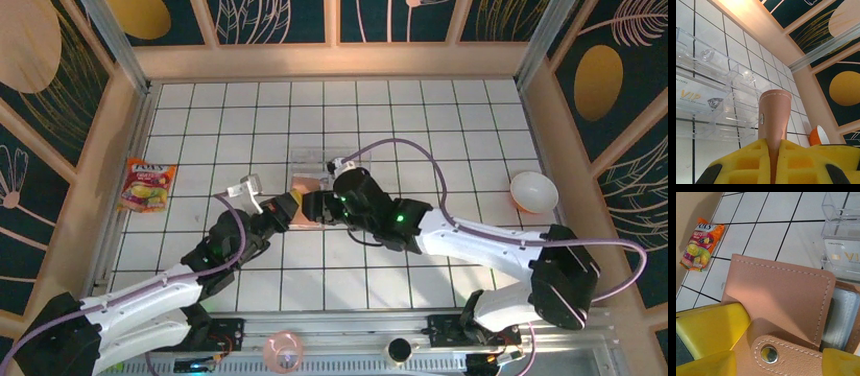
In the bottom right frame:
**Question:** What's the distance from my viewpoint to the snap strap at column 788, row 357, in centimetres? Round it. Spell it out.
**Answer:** Ten centimetres

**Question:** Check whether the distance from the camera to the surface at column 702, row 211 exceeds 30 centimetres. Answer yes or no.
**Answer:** Yes

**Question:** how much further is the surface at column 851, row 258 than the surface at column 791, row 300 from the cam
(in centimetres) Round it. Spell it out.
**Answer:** Twelve centimetres

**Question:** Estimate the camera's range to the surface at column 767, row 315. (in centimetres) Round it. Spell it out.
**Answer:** Eleven centimetres

